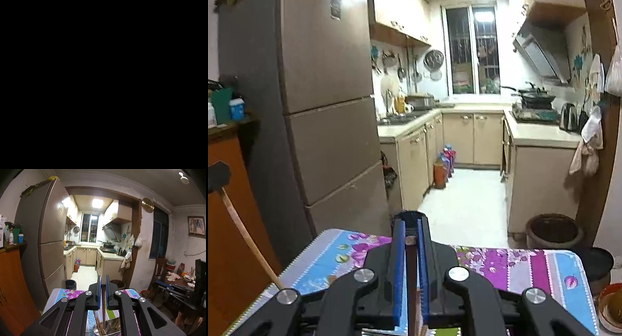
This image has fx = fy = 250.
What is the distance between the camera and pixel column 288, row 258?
about 3 feet
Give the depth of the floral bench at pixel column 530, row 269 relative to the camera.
about 2 feet
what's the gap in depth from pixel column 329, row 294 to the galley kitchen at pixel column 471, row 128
about 10 feet
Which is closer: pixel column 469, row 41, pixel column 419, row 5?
pixel column 419, row 5
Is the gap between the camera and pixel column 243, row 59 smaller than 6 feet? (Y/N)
Y
